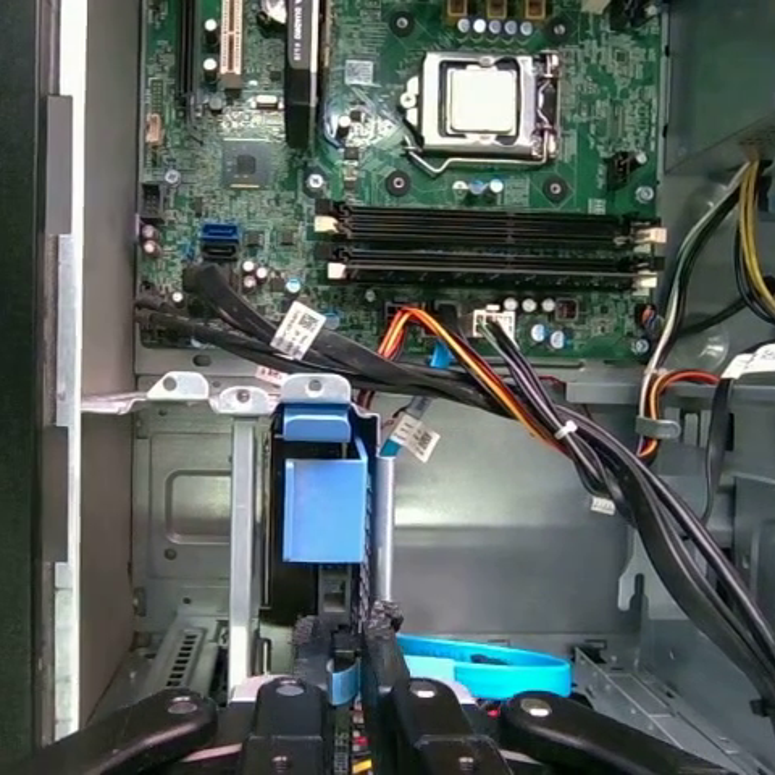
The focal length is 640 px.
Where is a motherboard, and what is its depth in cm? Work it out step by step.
Location: (373, 157)
Endpoints: (141, 180), (656, 180)
Size in the image = 656 - 141 = 515 px
True size: about 24.4 cm
Distance = focal length * true size / size in the image = 640 * 24.4 / 515 = 30.3 cm
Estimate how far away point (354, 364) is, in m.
0.23
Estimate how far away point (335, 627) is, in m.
0.17
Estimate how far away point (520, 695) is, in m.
0.11
